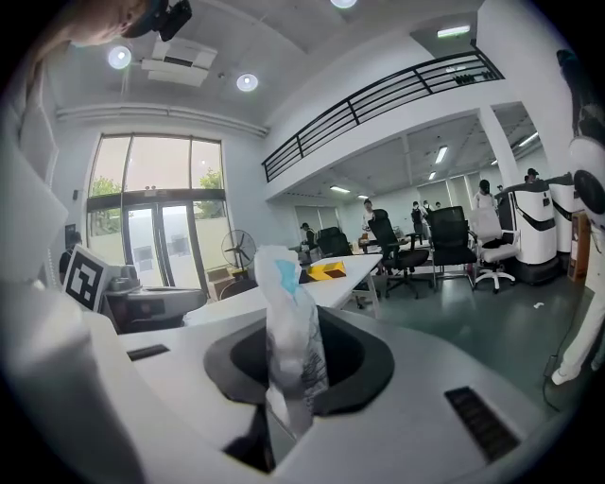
Estimate, in the real 3D scene, the distance from pixel (401, 173) to pixel (325, 293). I need it in metres. Digits only.
5.20
Guess how far pixel (396, 181) is from the lens. I need it in metres. Digits only.
4.67
Give me the depth of pixel (401, 173). I need it in metres. Digits only.
4.00
Is the distance from the camera to pixel (376, 233) smaller than the distance from the camera to pixel (248, 221)?
Yes
How much distance separates the camera from pixel (325, 293)? I need it in metres. Digits only.
0.59
Please tell me the depth of pixel (411, 138) as seen from the camera. I need it in metres. Digits only.
2.19
Please tell me the depth of pixel (328, 259) as seen from the camera. I need it in metres. Digits only.
1.35
